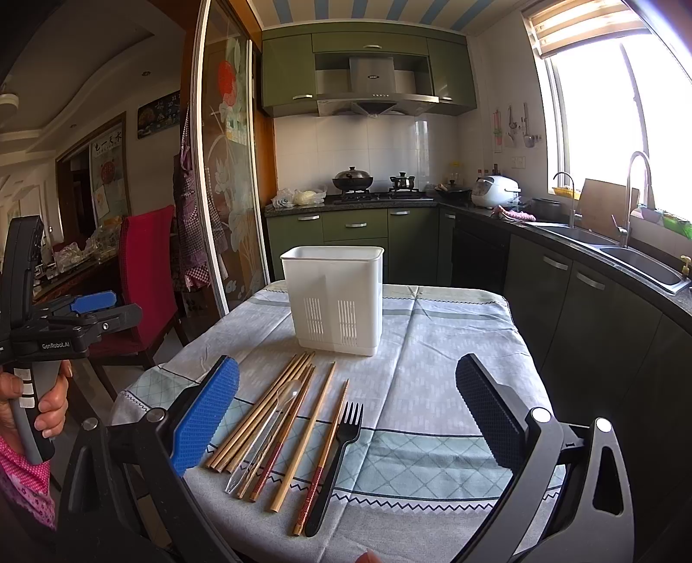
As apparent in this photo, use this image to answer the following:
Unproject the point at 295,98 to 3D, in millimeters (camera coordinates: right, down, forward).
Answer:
(-371, -1427, 1643)

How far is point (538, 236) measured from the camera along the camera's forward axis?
0.832 metres

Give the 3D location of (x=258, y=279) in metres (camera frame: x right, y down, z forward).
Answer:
(-0.570, -0.040, 1.726)

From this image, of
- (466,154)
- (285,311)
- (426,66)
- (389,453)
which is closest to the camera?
(389,453)

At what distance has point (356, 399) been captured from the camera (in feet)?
1.070

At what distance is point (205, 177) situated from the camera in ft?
3.124

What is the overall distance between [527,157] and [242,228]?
1.954 meters

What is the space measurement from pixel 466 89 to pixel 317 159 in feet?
4.928

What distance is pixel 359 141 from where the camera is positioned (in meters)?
2.155

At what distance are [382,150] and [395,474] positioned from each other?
2455 mm

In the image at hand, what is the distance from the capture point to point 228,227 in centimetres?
122.1

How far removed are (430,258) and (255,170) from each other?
4.813ft

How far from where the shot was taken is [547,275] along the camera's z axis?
80.1 centimetres

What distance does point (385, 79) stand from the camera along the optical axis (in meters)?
1.681

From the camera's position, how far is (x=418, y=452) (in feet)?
0.780

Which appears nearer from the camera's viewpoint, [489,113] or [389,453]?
[389,453]

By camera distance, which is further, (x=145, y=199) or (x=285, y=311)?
(x=145, y=199)

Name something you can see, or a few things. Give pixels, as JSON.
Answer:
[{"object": "pink dotted sleeve", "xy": [22, 481]}]
